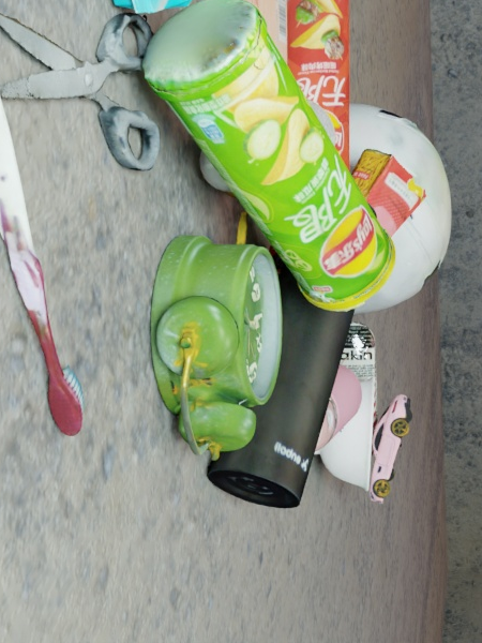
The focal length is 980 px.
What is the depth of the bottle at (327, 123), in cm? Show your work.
Edge pixels: (203, 179), (346, 123)
Real size across the line of sight ≈ 11.2 cm
Size in the image = √((346 − 203)² + (179 − 123)²) = 154 px
Distance = focal length × real size / size in the image = 980 × 11.2 / 154 = 71.3 cm
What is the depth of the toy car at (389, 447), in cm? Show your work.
Edge pixels: (404, 394), (370, 498)
Real size across the line of sight ≈ 11.9 cm
Size in the image = √((404 − 370)² + (498 − 394)²) = 109 px
Distance = focal length × real size / size in the image = 980 × 11.9 / 109 = 107.0 cm
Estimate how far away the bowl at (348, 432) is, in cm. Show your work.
Edge pixels: (350, 369), (342, 482)
Real size across the line of sight ≈ 11.8 cm
Size in the image = √((350 − 342)² + (482 − 369)²) = 113 px
Distance = focal length × real size / size in the image = 980 × 11.8 / 113 = 102.3 cm
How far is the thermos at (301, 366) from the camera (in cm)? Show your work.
Edge pixels: (289, 271), (218, 488)
Real size across the line of sight ≈ 17.1 cm
Size in the image = √((289 − 218)² + (488 − 271)²) = 228 px
Distance = focal length × real size / size in the image = 980 × 17.1 / 228 = 73.5 cm
